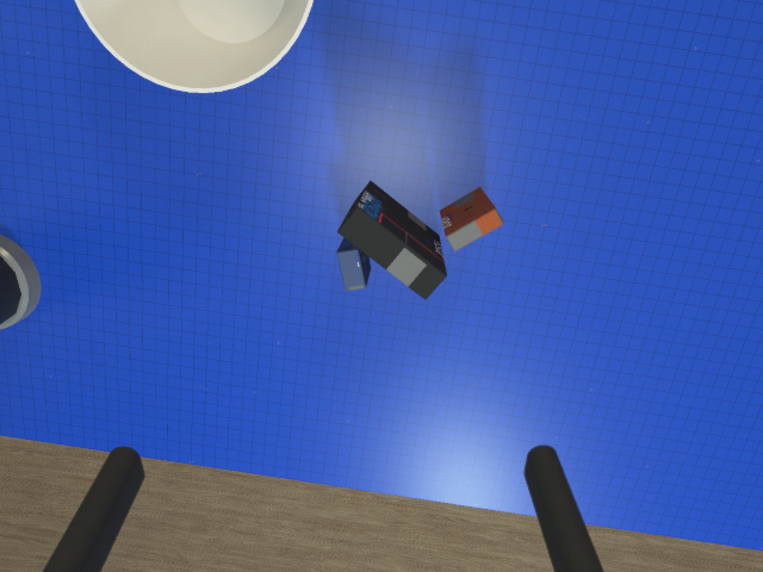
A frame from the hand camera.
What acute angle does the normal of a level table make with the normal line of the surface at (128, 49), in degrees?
67
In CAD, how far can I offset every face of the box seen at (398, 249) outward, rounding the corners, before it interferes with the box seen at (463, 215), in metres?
0.012
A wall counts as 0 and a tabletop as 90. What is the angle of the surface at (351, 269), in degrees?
90
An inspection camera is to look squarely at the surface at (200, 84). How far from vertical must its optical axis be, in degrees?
65
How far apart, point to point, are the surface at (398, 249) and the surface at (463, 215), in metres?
0.071
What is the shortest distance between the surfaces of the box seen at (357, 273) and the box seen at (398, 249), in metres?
0.016
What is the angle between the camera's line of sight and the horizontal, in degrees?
71
